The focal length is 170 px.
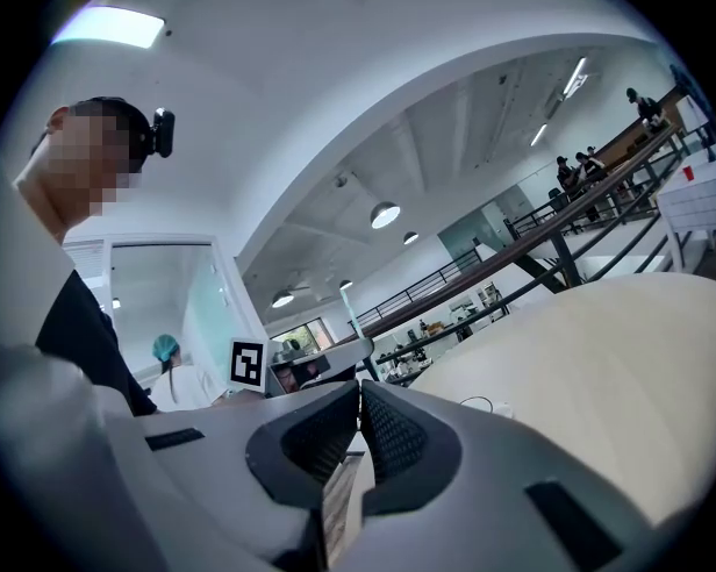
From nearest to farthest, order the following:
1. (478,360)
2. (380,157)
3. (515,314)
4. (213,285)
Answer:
(478,360) < (515,314) < (213,285) < (380,157)

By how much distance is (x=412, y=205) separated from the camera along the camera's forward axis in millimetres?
6024

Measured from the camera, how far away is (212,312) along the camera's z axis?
53.78 inches

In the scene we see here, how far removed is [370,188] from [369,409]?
4.927 meters

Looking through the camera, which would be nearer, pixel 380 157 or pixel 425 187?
pixel 380 157

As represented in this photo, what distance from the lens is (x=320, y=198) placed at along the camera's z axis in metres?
3.499

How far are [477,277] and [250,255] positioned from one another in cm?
192.3

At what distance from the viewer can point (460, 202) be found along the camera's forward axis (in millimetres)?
5526

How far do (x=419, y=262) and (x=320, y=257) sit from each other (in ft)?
11.880

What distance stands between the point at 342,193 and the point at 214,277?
3.219 m

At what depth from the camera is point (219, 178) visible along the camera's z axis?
1.673 metres

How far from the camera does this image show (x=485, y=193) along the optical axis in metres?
5.120

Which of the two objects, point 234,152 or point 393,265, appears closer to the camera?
point 234,152

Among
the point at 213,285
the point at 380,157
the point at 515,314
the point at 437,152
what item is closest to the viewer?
the point at 515,314

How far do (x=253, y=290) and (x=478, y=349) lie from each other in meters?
5.155

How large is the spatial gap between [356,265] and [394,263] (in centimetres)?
154.3

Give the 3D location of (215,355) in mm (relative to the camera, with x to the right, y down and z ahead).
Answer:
(-1503, 714, 1482)

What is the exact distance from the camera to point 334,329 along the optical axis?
6839 mm

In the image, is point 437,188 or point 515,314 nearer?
point 515,314

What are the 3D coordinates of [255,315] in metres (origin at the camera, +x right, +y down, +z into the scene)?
(-0.907, 0.256, 1.412)

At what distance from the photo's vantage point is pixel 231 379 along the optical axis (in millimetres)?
187

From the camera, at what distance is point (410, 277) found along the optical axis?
21.503ft

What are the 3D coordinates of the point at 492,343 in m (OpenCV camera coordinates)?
(0.483, 0.205, 0.520)
